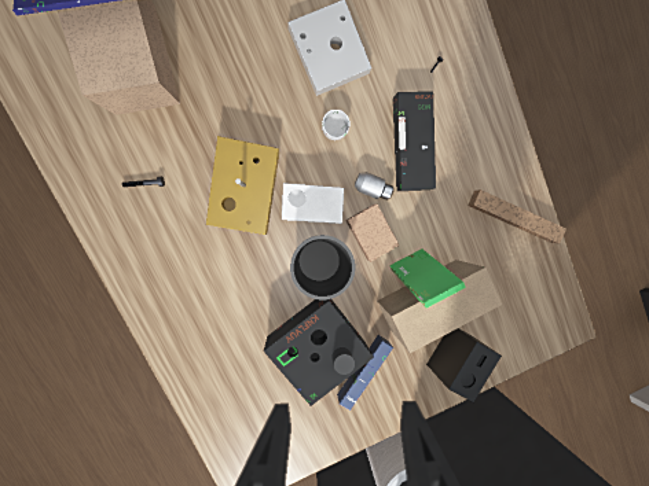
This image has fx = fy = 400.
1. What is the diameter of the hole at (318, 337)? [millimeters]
18
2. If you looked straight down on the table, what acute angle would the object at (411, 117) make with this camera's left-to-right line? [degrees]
86
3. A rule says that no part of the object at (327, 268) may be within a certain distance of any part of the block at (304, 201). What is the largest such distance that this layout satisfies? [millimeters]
15
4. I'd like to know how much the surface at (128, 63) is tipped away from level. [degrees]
0
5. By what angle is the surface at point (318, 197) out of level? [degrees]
0
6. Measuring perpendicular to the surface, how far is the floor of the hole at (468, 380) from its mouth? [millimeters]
4
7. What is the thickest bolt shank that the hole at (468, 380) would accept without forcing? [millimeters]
17
